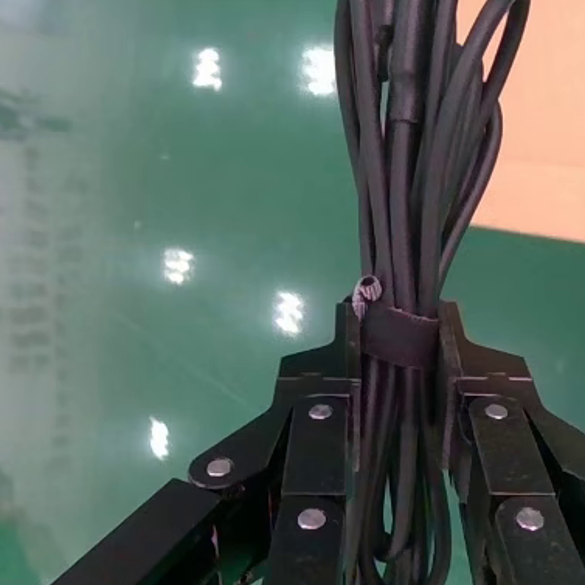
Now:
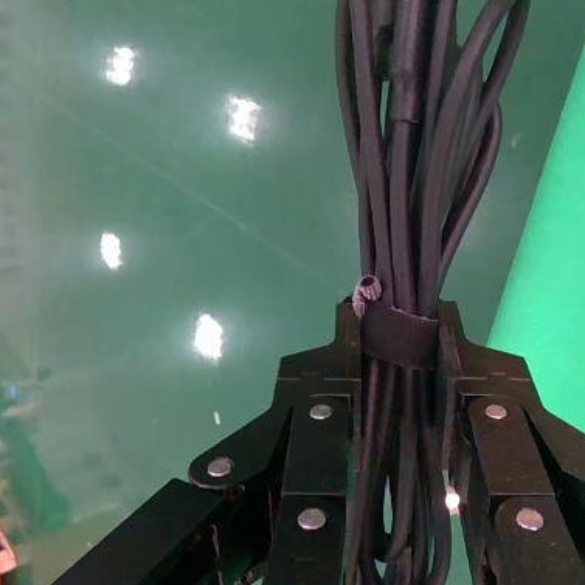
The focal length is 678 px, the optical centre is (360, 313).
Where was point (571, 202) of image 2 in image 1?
out of view
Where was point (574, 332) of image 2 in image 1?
out of view
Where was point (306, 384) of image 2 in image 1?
on the gripper
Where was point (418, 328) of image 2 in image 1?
on the gripper
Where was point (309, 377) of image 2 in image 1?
on the gripper
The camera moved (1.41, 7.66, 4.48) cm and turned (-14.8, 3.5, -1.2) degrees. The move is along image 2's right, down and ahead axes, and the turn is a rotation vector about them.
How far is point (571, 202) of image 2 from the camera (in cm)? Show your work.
In image 1: out of view, so can't triangulate
Depth by eye: about 41.4 cm
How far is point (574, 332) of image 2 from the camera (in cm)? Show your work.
In image 1: out of view, so can't triangulate
Depth by eye: about 43.2 cm
